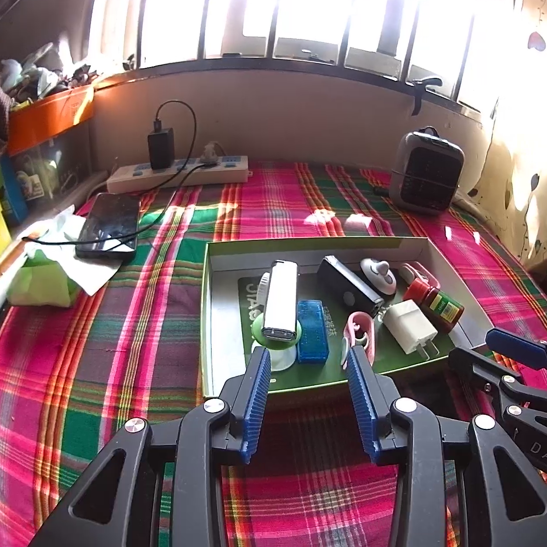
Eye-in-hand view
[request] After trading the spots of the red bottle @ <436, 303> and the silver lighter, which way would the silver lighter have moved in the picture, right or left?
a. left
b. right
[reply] b
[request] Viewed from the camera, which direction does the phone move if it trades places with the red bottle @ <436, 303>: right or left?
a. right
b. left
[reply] a
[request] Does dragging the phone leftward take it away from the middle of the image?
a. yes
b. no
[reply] a
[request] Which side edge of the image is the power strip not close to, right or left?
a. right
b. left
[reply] a
